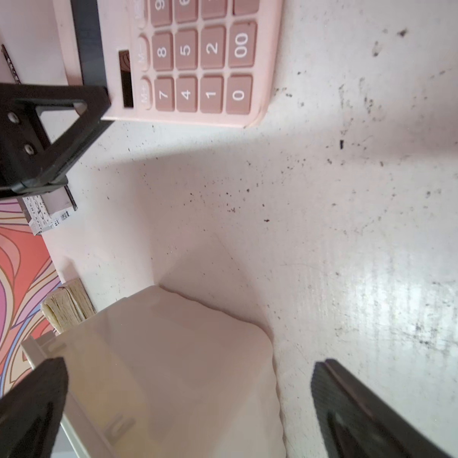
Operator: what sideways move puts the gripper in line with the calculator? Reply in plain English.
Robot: 9 mm to the left, more or less.
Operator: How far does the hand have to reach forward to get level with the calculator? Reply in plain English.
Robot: Something like 115 mm.
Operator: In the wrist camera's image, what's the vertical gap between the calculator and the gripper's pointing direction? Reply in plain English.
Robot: Shift 104 mm up to line up.
